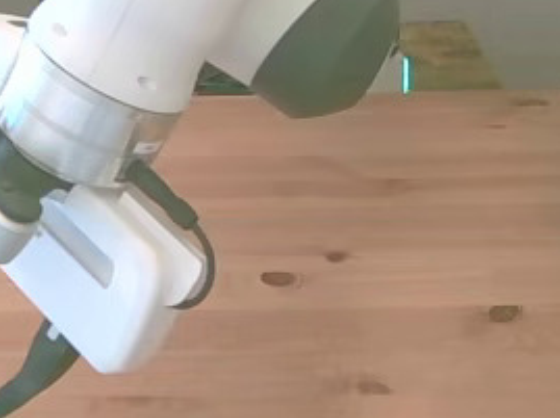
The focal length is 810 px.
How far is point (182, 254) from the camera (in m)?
0.388
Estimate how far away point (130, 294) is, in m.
0.387
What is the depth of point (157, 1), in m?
0.351
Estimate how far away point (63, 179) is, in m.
0.404
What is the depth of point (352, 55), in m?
0.434
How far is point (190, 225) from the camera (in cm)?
38.5
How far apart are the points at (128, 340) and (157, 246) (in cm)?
4.9
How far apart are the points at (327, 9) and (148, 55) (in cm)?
11.2
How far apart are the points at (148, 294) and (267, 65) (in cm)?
14.1
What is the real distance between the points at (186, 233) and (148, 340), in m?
0.066
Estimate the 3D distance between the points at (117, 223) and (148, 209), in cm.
1.7
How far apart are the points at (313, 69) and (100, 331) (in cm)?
17.4
